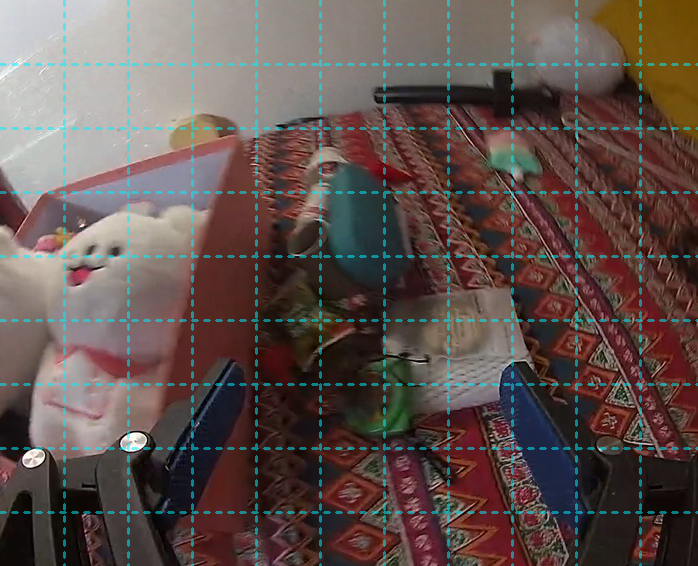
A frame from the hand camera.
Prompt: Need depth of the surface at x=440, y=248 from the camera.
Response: approx. 0.356 m

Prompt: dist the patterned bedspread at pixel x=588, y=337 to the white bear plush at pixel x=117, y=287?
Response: approx. 0.351 m

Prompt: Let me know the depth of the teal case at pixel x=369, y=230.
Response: approx. 0.292 m

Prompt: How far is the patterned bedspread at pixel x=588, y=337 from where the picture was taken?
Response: approx. 0.273 m

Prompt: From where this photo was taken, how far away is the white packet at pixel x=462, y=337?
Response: approx. 0.288 m

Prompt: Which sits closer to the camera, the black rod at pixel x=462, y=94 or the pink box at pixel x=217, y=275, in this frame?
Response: the pink box

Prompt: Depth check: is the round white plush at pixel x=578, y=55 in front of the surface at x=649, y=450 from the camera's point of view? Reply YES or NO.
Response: NO

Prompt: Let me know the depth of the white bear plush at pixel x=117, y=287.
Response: approx. 0.216 m

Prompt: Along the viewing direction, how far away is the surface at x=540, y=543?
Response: approx. 0.189 m

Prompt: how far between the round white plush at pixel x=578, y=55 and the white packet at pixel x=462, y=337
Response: approx. 0.572 m

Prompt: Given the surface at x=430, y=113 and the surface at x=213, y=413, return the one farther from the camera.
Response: the surface at x=430, y=113

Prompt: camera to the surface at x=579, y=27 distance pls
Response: approx. 0.472 m

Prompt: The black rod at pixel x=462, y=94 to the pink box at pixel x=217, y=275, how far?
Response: approx. 0.470 m

